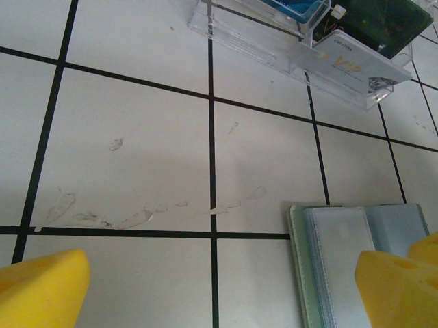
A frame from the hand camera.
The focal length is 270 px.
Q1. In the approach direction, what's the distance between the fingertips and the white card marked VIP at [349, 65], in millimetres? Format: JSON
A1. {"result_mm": 170}

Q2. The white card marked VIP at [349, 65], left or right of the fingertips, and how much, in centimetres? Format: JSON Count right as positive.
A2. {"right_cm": 10.8}

